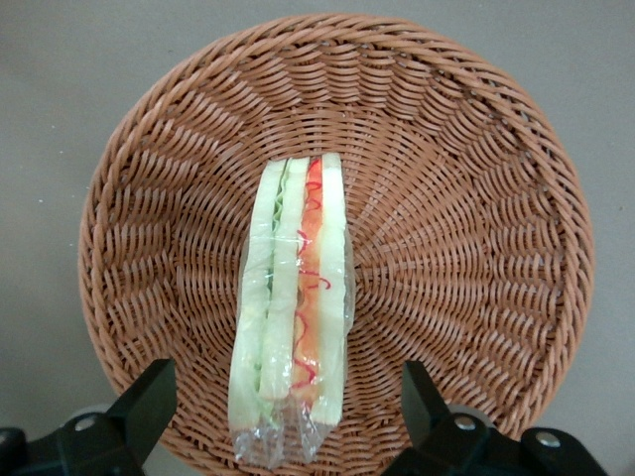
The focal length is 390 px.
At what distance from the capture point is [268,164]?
23.5 centimetres

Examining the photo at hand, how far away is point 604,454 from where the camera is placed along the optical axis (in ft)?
0.962

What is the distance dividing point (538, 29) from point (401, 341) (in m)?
0.223

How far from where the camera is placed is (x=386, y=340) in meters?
0.267

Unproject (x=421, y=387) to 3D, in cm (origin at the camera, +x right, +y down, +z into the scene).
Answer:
(3.3, 4.7, 12.5)

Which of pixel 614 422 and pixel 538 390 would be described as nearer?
pixel 538 390

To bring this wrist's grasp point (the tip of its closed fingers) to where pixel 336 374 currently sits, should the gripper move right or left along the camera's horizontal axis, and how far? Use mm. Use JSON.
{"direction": "right", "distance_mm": 19}

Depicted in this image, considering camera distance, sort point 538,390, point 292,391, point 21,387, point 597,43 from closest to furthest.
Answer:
point 292,391
point 538,390
point 597,43
point 21,387

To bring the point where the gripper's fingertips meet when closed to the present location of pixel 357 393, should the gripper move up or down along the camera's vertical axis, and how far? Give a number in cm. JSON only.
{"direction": "down", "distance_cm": 5.6}

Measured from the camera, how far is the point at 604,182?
0.260m

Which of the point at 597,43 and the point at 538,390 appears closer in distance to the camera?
the point at 538,390

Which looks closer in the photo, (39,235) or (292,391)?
(292,391)

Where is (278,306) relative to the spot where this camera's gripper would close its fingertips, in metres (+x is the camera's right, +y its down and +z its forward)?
(-0.007, -0.024, 0.011)

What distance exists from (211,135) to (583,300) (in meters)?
0.239

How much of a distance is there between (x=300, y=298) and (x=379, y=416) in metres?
0.148

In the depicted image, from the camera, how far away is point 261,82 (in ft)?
0.721

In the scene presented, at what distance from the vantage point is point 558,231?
21.2 cm

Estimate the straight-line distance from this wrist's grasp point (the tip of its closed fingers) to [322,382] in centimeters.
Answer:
1.5

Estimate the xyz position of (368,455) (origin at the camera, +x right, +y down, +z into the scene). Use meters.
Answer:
(0.033, 0.143, 0.257)

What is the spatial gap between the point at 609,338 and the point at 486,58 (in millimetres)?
218

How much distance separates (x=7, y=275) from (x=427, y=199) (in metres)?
0.306

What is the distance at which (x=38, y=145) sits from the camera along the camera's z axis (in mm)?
265

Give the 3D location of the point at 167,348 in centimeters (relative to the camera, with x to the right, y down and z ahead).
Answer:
(-10.3, 7.1, 25.9)

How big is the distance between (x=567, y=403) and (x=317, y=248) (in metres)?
0.240

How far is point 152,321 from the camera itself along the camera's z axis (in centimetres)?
25.5

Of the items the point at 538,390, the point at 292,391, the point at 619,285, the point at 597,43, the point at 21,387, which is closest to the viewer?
the point at 292,391

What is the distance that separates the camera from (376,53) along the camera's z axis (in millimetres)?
203
